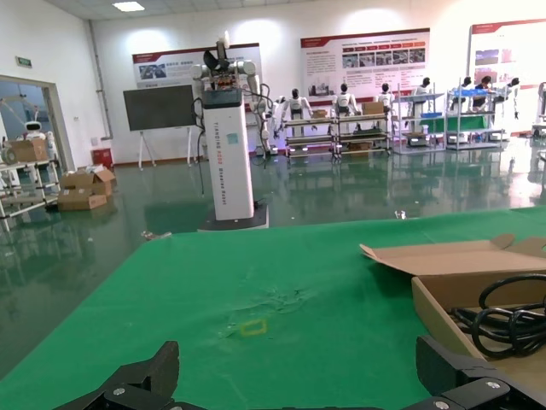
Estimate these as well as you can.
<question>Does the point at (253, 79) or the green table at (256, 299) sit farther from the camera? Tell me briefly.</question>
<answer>The point at (253, 79) is further.</answer>
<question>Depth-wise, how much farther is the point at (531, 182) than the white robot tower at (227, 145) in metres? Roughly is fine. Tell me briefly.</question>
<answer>Roughly 1.1 metres farther from the camera.</answer>
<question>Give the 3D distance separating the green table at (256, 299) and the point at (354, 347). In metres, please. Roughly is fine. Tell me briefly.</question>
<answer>~0.2 metres</answer>
